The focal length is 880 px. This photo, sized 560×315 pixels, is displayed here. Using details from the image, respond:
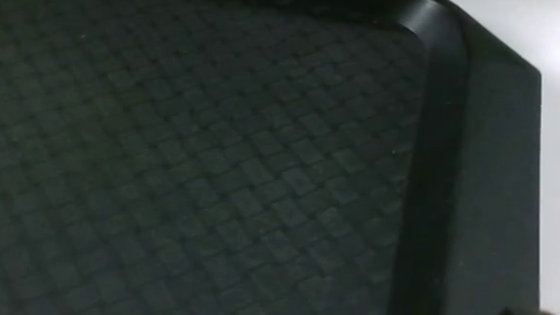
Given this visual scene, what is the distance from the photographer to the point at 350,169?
30.6 centimetres

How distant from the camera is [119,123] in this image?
0.315m

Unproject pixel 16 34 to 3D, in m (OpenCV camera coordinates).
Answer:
(-0.103, -0.049, 0.347)

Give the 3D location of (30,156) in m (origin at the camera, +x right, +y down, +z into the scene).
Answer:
(-0.085, -0.001, 0.299)

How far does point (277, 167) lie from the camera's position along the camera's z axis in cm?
30.5

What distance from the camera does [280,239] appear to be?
0.923 ft

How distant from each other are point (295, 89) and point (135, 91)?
0.060 meters

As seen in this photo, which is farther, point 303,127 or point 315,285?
point 303,127

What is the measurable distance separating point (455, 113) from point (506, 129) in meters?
0.029

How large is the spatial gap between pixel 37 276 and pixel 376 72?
0.507 ft

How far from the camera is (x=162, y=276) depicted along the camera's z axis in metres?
0.267

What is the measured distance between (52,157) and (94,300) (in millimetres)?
62

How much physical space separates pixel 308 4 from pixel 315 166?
9.8 cm

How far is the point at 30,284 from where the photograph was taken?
26.1 centimetres

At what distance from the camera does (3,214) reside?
280 mm

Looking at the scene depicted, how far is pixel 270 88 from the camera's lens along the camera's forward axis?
1.098 feet

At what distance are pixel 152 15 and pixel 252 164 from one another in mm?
95

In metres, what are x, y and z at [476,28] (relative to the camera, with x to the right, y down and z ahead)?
(0.075, -0.050, 0.335)

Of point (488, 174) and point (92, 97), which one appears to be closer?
point (488, 174)

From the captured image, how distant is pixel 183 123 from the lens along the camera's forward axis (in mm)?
317
